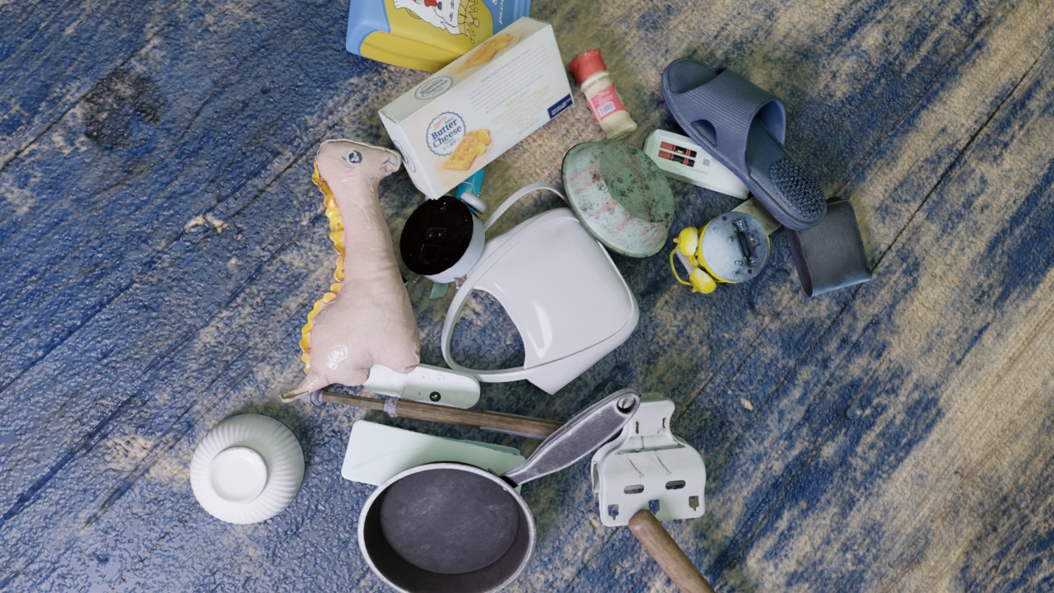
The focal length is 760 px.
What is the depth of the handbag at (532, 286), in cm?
86.8
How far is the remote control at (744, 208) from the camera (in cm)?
93.3
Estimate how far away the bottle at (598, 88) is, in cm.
90.5
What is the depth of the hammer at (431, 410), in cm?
82.0
